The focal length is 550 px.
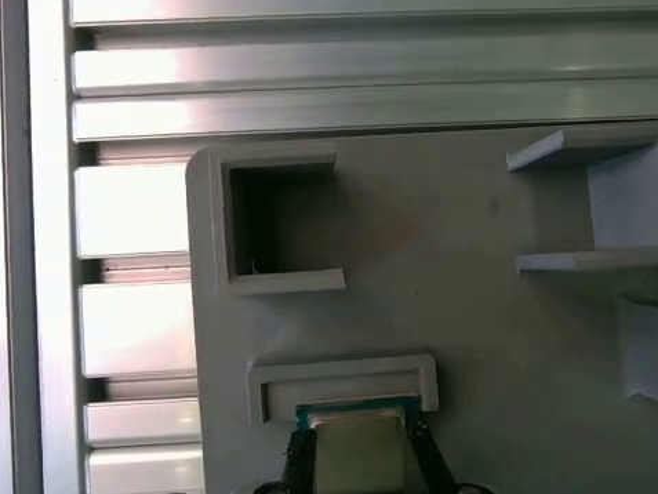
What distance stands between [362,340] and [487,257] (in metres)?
0.049

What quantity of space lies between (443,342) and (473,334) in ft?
0.034

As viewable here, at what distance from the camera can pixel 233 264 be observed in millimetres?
138

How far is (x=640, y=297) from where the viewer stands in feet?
0.593

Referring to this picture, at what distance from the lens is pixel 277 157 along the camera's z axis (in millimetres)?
141

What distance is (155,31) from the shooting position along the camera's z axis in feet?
0.606

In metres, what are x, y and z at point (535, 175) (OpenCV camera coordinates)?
(0.069, -0.024, 0.180)

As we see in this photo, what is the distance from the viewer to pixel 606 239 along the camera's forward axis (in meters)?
0.174

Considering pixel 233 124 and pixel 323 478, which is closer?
pixel 323 478

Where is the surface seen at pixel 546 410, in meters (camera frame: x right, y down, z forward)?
(0.071, 0.054, 0.179)

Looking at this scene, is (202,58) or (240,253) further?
(202,58)

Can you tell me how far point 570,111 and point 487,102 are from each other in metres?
0.029

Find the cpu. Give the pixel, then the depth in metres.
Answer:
(357, 461), 0.161 metres

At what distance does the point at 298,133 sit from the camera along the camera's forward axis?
0.183 m

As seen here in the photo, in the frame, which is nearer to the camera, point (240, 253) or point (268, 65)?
point (240, 253)

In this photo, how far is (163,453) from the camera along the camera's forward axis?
18.0 cm

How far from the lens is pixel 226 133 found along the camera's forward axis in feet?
0.598

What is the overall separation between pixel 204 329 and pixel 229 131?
6.5 cm
